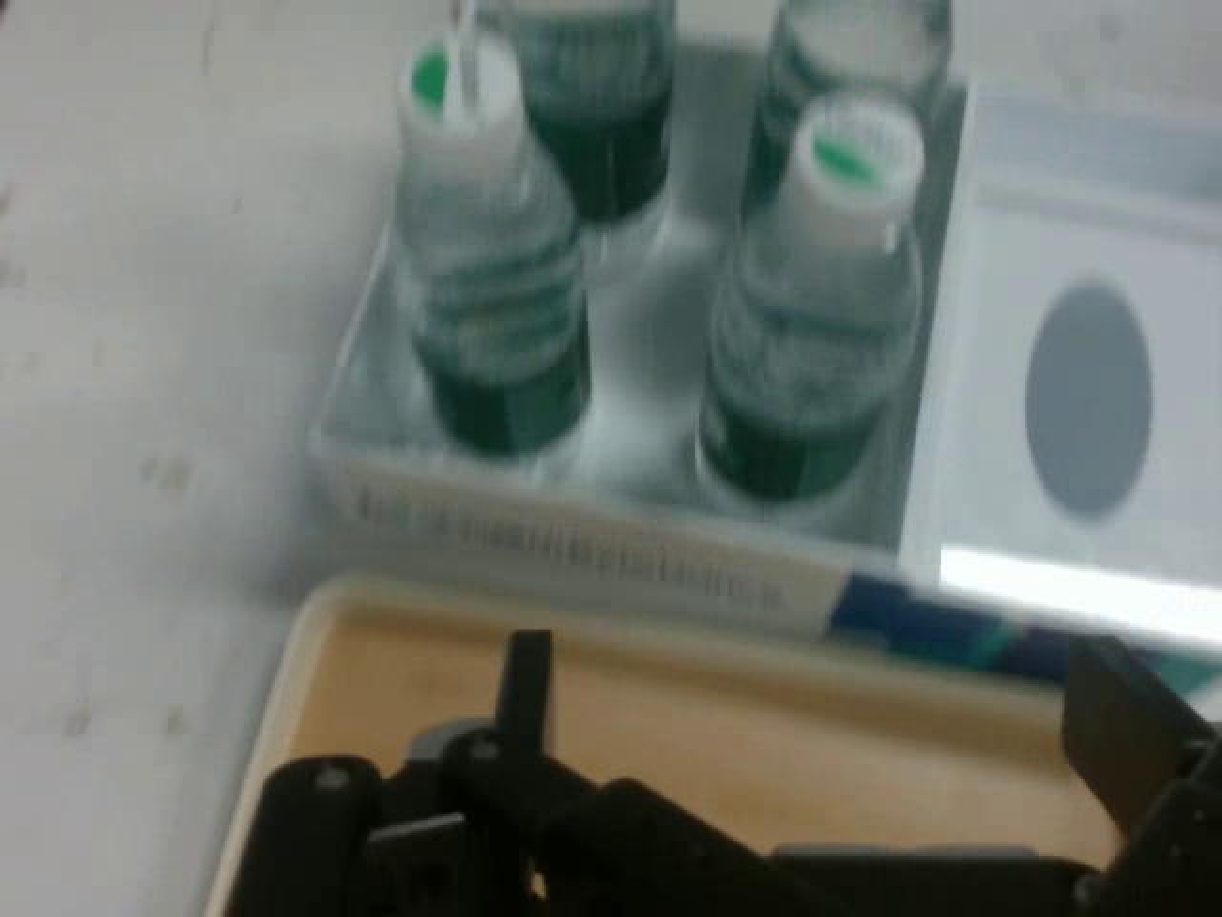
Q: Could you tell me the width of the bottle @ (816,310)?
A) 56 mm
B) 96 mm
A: A
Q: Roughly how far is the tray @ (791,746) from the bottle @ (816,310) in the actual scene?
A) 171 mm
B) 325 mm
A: A
